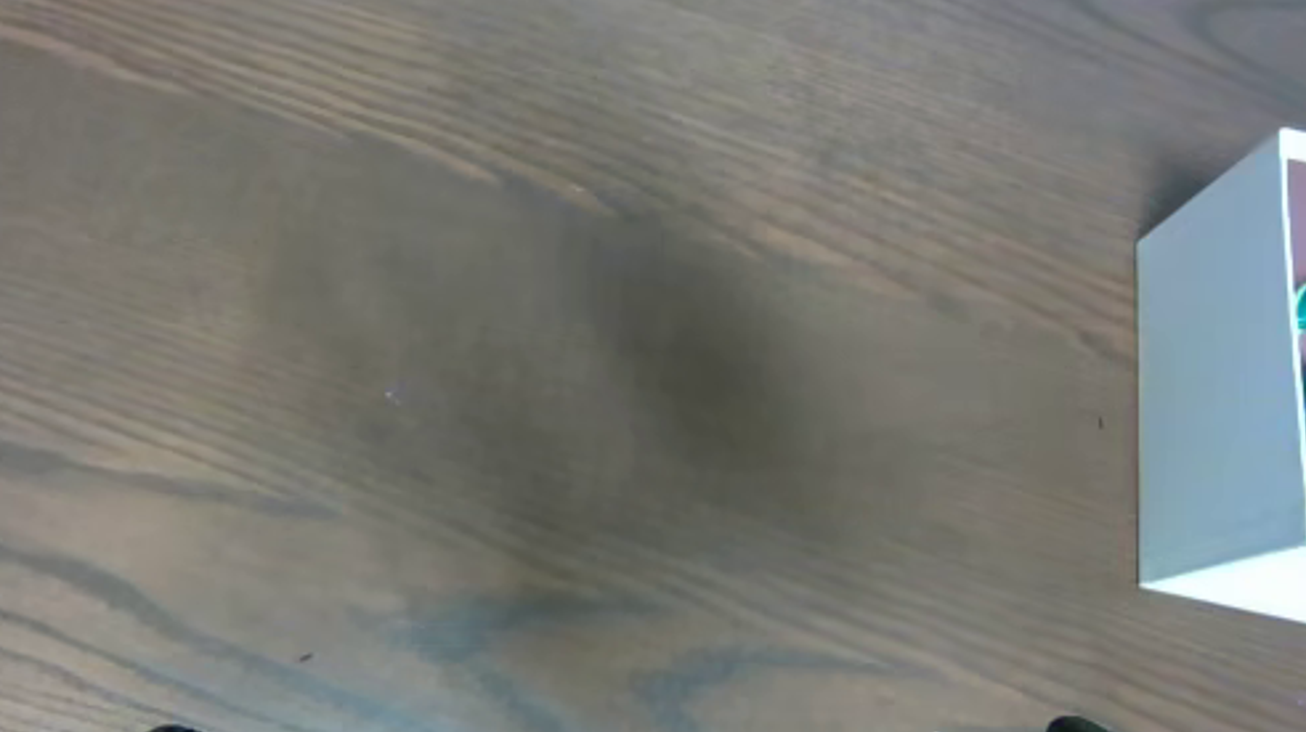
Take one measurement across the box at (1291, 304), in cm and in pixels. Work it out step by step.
Actual span ≈ 21.4 cm
Edges: (1291, 131), (1291, 619)
Apparent span = 619 − 131 = 488 px
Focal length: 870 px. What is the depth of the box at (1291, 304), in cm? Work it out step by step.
Depth = focal length × actual span / apparent span = 870 × 21.4 / 488 = 38.2 cm
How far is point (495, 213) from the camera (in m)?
0.42
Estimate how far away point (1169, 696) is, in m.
0.38
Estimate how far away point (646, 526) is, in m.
0.38
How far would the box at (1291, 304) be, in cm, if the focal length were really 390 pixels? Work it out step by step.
Depth = focal length × actual span / apparent span = 390 × 21.4 / 488 = 17.1 cm
